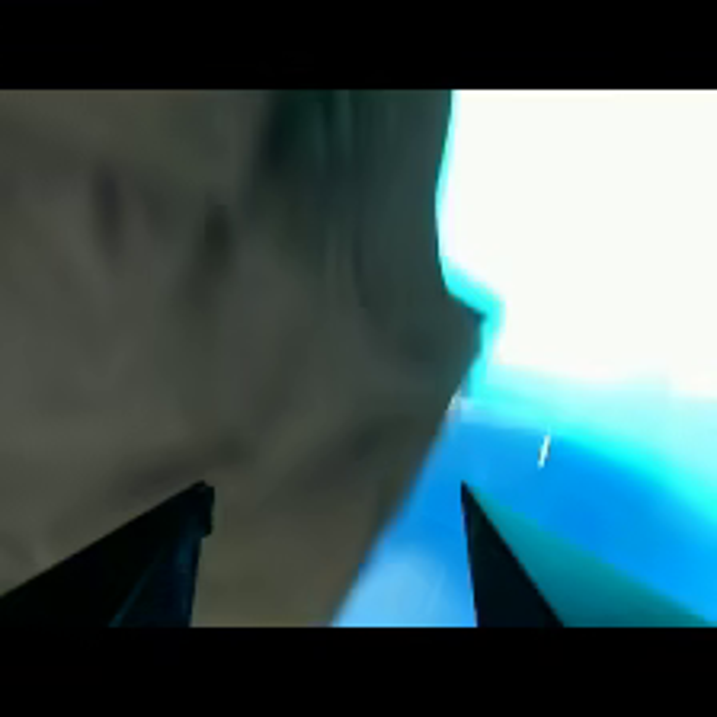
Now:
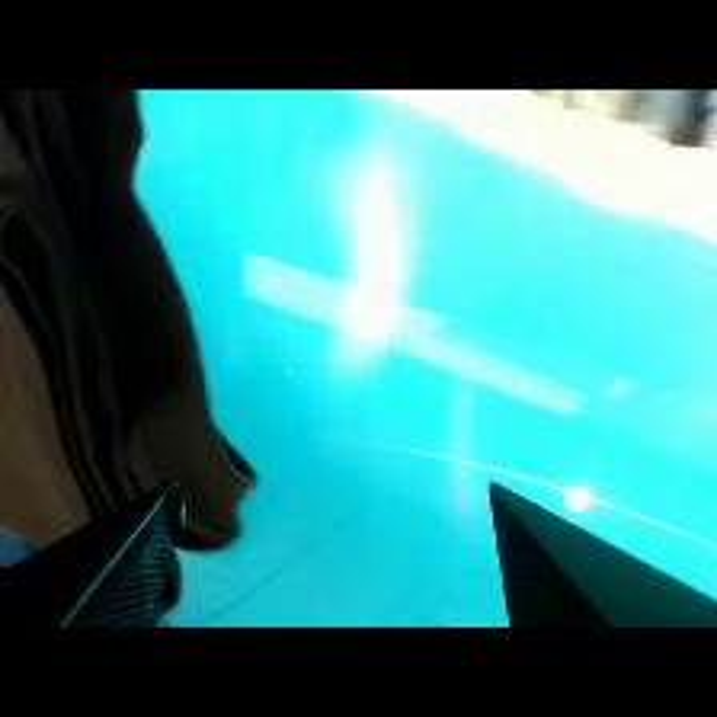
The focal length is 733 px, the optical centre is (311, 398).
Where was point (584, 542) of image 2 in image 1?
on the gripper
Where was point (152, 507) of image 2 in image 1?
on the gripper
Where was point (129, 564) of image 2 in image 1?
on the gripper
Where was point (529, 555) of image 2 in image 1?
on the gripper
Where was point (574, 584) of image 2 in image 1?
on the gripper
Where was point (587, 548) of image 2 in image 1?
on the gripper
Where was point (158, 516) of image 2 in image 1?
on the gripper
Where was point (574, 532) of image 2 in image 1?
on the gripper
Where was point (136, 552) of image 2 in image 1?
on the gripper
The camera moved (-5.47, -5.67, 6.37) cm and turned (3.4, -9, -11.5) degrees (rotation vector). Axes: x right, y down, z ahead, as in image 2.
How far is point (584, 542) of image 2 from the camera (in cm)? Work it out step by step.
Match in image 1: it moves with the camera, so can't triangulate
Depth by eye ~ 13.3 cm
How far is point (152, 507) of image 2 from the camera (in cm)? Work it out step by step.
Match in image 1: it moves with the camera, so can't triangulate
Depth by eye ~ 14.7 cm
